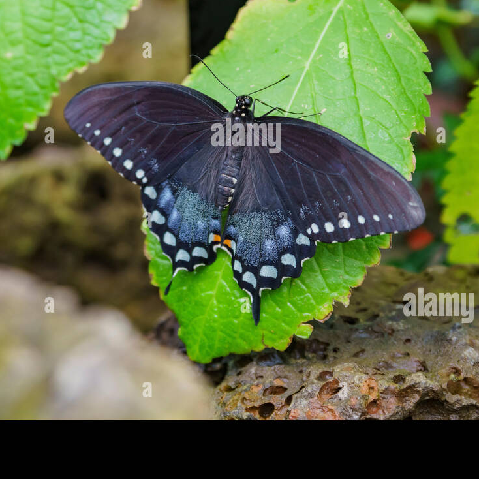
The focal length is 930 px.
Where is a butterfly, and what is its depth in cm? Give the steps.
Position in the image: (239, 179)
Edge pixels: (66, 121), (412, 228)
Size in the image = √((412 - 66)² + (228 - 121)²) = 362 px
True size ≈ 9.6 cm
Distance from the camera = focal length × true size / size in the image = 930 × 9.6 / 362 = 24.7 cm
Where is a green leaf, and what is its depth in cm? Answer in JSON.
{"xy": [354, 111], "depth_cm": 24.3}
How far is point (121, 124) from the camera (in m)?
0.26
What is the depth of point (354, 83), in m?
0.24
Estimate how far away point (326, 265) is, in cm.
23.6
